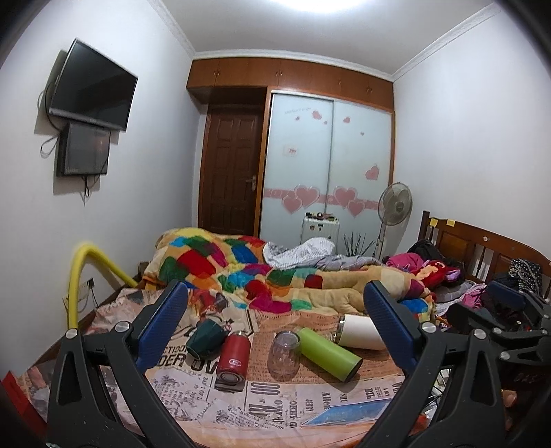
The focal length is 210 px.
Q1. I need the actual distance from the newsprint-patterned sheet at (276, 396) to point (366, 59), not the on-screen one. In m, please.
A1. 2.79

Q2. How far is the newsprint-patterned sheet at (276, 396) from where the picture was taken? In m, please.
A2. 0.31

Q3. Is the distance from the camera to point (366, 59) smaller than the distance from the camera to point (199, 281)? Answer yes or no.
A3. no

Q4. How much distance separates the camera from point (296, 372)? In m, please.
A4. 0.38

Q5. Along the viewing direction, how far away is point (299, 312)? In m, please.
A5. 0.68

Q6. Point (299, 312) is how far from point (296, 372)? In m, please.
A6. 0.31

